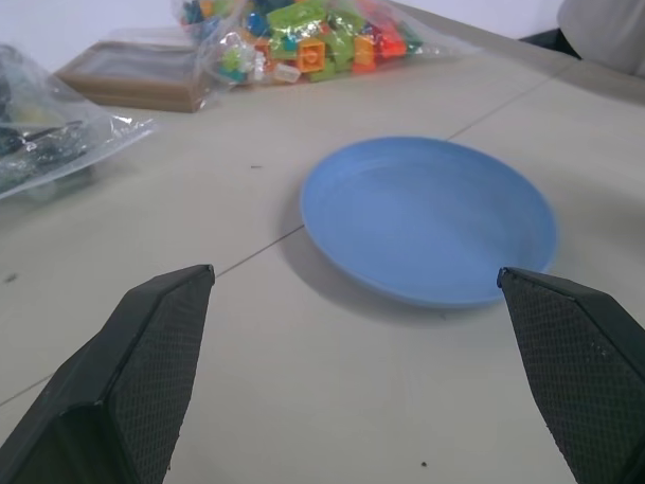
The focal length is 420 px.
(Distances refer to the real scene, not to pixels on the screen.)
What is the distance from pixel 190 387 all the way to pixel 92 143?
1.105 feet

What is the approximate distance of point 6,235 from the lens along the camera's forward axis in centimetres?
32.8

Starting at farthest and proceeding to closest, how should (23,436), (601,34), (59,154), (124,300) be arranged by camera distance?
(601,34), (59,154), (124,300), (23,436)

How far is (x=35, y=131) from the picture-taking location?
0.33 meters

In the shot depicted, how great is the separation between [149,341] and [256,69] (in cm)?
49.6

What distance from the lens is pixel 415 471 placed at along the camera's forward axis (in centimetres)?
19.5

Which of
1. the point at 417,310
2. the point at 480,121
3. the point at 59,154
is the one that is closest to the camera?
the point at 417,310

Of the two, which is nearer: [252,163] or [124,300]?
[124,300]

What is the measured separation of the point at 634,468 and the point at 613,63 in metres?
0.74

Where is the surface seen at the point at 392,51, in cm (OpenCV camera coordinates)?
(9.4, -25.7, 56.3)

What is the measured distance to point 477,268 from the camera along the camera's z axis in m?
0.29

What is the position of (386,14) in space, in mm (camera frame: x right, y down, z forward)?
(90, -324, 592)

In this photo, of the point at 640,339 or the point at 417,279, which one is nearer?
the point at 640,339

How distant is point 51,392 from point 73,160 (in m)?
0.35

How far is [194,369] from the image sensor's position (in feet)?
0.29

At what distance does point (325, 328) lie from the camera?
26.2 centimetres

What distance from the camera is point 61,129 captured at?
13.15 inches

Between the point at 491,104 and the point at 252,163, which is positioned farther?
the point at 491,104

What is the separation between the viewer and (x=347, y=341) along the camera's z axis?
256mm

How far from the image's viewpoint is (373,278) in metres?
0.28

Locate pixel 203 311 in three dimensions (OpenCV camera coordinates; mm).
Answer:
(-28, 16, 97)

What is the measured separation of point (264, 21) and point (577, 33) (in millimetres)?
483
